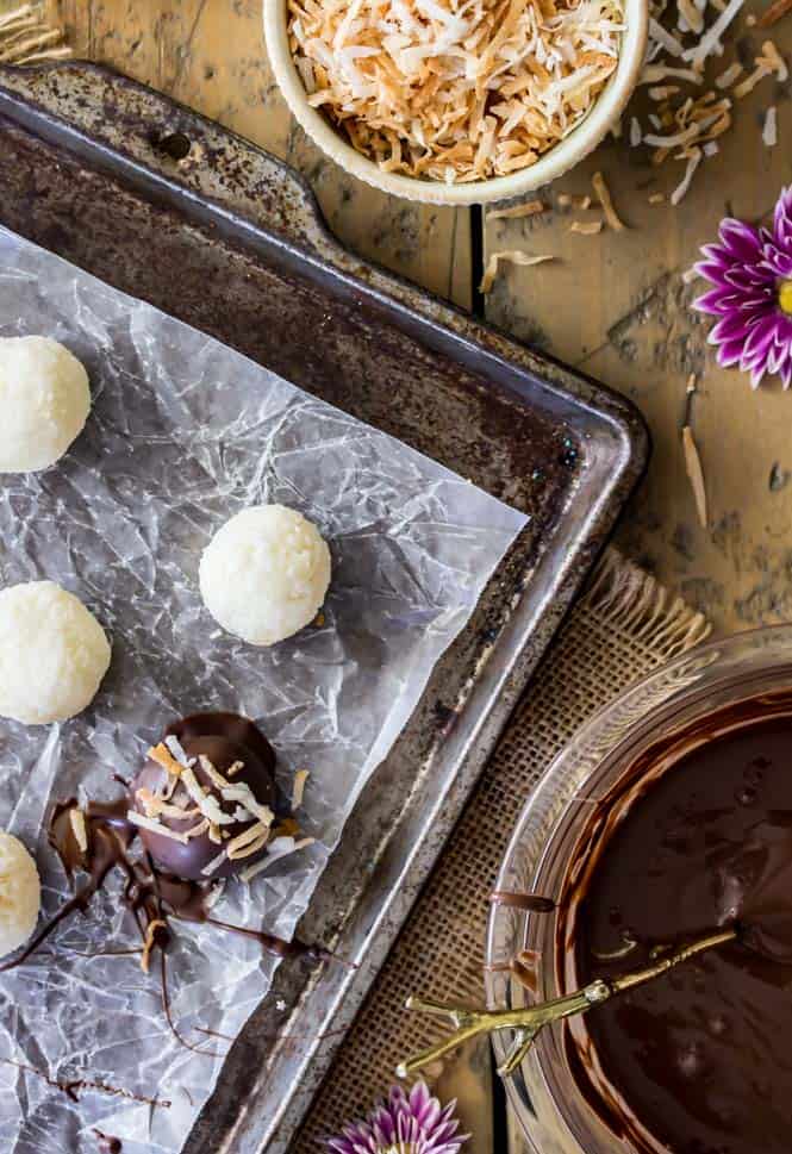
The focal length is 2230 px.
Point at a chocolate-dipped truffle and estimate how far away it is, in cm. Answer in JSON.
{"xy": [206, 797], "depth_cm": 47.4}
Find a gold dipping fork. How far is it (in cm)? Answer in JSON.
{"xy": [544, 1010], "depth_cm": 41.5}
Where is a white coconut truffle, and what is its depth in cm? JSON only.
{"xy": [266, 574], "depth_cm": 47.5}
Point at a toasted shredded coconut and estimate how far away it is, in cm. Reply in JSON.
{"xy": [694, 474], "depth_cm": 49.4}
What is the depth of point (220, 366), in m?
0.490
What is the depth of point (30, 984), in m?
0.493
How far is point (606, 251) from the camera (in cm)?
49.7
